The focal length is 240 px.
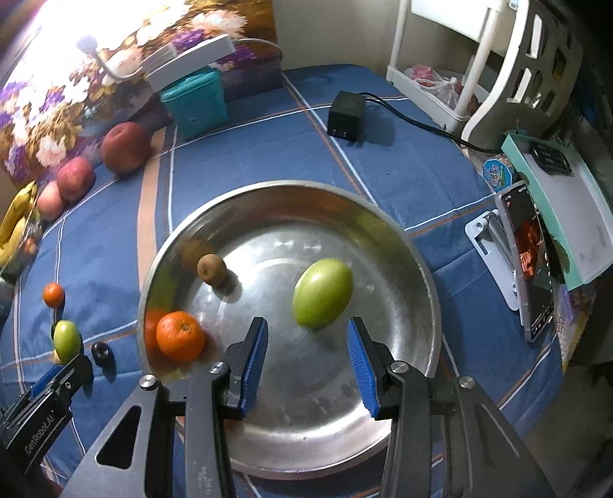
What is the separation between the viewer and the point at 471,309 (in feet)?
0.598

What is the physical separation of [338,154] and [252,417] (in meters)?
0.277

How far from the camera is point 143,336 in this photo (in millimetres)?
147

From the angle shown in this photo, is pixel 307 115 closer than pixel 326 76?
Yes

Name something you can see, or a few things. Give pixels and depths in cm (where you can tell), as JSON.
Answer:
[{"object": "stand", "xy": [509, 283]}, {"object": "green fruit", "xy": [323, 293], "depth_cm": 16.0}, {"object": "black charger", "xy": [346, 114], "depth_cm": 22.4}, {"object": "small kiwi", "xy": [212, 269], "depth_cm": 17.9}, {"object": "steel bowl", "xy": [402, 249], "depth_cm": 17.4}]

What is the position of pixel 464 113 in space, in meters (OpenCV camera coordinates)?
(0.279, -0.263, 0.279)

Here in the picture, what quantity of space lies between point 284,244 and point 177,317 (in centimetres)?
10.9

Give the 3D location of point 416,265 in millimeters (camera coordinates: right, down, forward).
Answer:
(85, 2, 166)

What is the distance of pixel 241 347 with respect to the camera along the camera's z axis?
0.296 ft

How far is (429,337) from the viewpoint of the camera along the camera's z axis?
5.86 inches

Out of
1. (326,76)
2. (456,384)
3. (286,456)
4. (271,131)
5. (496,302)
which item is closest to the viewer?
(456,384)

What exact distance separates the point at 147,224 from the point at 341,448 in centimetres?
28.0

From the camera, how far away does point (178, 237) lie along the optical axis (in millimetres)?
177

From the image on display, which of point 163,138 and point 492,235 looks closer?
point 492,235

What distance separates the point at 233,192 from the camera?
0.190 metres

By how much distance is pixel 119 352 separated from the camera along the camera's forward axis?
16.8 centimetres

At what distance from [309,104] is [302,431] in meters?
0.391

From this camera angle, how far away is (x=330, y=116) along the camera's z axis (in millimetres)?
233
